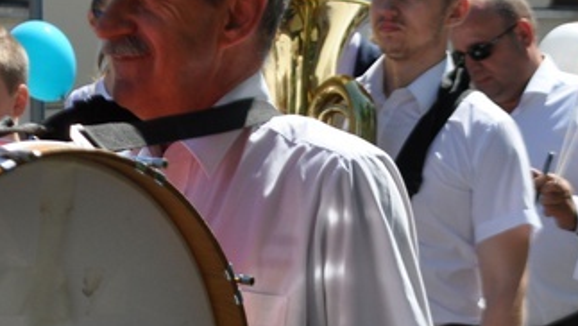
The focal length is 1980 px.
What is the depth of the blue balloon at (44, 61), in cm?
834.4
